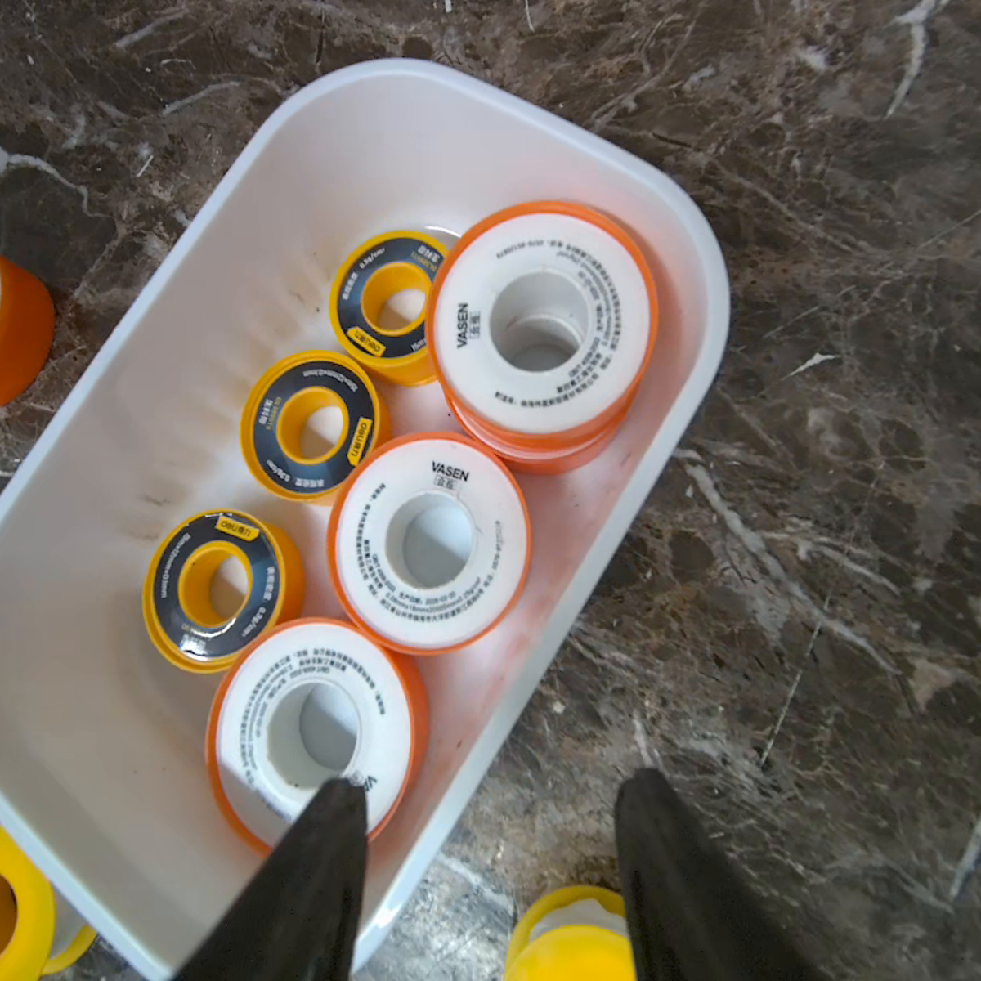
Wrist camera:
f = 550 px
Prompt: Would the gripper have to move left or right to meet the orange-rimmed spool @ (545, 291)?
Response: Right

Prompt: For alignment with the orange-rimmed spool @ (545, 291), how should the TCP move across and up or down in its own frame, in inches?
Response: Right by 0.6 in, up by 2.4 in

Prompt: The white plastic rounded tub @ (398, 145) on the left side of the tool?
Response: Yes

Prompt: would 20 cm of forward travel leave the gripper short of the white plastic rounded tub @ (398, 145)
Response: No

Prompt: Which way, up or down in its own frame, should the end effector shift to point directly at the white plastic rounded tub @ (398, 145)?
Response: Up

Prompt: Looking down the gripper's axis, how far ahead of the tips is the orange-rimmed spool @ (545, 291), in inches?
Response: About 4.9 in

